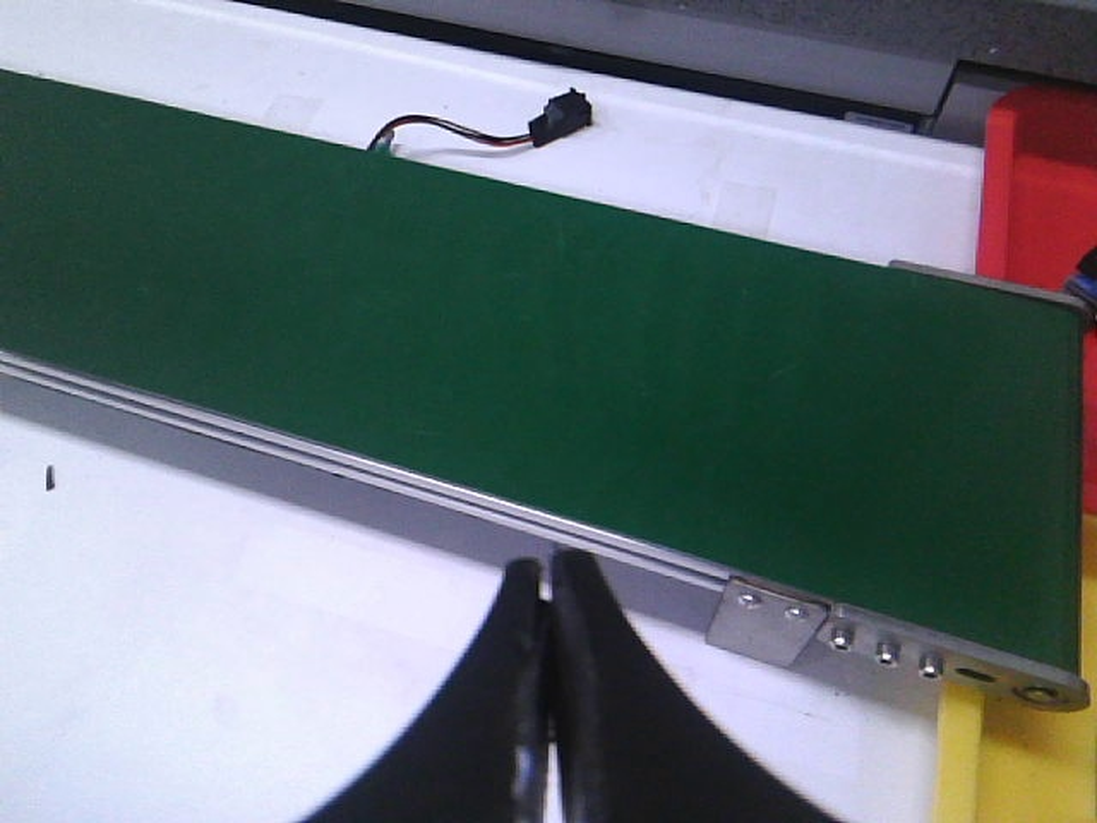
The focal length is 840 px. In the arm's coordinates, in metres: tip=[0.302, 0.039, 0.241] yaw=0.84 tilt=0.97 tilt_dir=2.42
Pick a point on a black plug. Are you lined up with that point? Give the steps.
Black plug: pixel (566, 115)
Where the gripper would land if it went straight down: (572, 817)
Error right in the image: about 0.006 m
Error up in the image: about 0.374 m
Image right, in the arm's axes = (cos(yaw), sin(yaw)) = (cos(0.84), sin(0.84)) = (0.667, 0.745)
Image up, in the arm's axes = (-sin(yaw), cos(yaw)) = (-0.745, 0.667)
Move = error right * image right + error up * image up = 0.006 * (0.667, 0.745) + 0.374 * (-0.745, 0.667) = (-0.275, 0.254) m
Target = tip + move = (0.302, 0.039) + (-0.275, 0.254) = (0.027, 0.293) m
Distance to move = sqrt((-0.275)^2 + 0.254^2) = 0.374 m
Lined up (within 0.02 m)? 0.374 >= 0.02, so no
